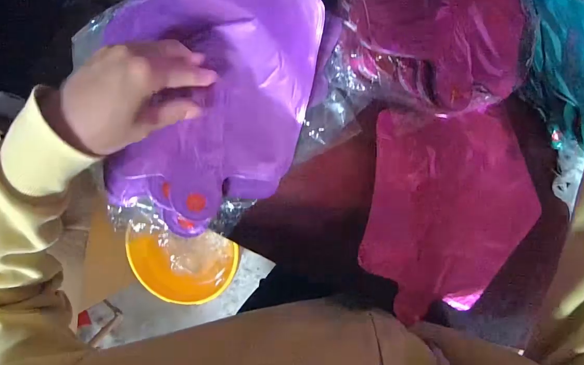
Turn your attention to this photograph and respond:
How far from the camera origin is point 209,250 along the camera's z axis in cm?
75.9

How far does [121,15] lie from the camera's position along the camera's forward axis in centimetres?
28.4

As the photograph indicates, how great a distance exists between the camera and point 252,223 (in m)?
0.322

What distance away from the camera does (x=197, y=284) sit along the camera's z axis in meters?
0.709

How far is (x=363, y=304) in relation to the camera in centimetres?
31.5

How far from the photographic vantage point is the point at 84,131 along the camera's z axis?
0.523 ft

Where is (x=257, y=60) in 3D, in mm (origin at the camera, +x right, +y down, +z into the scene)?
(-31, -106, 265)

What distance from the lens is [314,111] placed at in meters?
0.299

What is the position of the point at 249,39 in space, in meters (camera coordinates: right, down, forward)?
(-0.038, -0.127, 0.263)

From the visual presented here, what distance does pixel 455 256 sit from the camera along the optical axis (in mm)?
312

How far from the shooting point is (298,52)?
247 mm

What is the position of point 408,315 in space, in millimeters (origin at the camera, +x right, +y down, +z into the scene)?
(127, 150, 314)
